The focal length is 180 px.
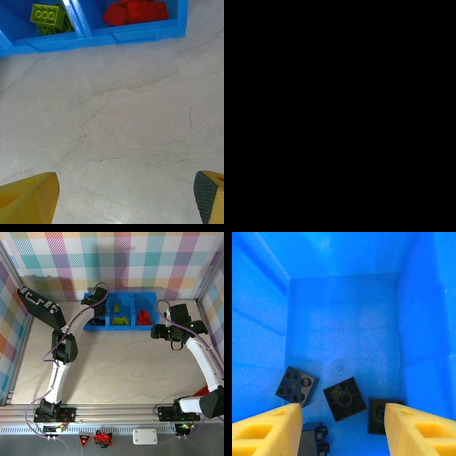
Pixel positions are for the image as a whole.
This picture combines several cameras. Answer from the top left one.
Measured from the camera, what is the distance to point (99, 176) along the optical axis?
1.081 feet

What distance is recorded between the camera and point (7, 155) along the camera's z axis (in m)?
0.394

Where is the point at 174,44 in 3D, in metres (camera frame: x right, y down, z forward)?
(0.107, -0.114, 0.304)

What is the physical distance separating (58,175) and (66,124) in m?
0.099

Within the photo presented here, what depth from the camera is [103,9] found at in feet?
1.065

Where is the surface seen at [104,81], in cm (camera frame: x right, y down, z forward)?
(-1.3, -5.5, 33.9)

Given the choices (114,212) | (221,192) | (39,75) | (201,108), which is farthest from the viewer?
(39,75)

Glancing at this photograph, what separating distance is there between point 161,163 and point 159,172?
16 mm

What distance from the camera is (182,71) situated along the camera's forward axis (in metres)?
0.298

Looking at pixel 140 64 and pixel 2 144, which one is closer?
pixel 140 64

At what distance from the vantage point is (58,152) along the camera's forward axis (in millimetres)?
358

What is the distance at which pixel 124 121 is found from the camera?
322 millimetres

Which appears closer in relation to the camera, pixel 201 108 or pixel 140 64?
pixel 201 108

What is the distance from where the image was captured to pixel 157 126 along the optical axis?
11.95 inches

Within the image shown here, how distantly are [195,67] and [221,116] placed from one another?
89 millimetres

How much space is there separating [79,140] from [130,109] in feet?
0.368

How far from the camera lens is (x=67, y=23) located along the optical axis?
0.341 m
